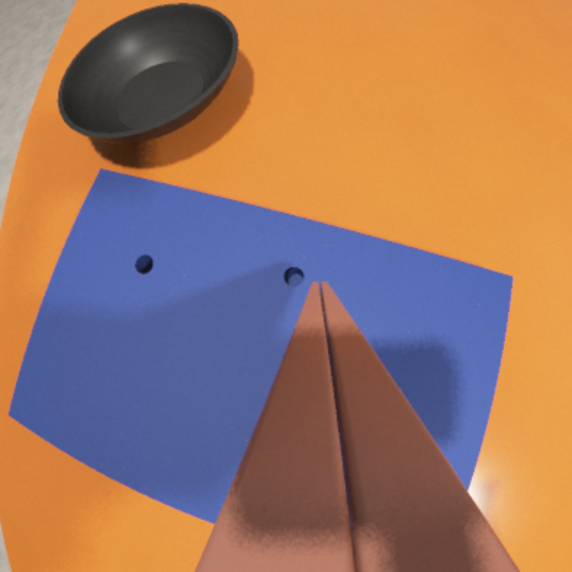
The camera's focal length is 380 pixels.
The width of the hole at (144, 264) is 1 cm.
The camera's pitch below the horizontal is 76 degrees.
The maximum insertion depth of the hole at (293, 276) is 1 cm.
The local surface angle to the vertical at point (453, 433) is 90 degrees.
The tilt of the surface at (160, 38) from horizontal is 50 degrees.
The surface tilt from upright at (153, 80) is 90 degrees.
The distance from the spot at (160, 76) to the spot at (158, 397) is 18 cm.
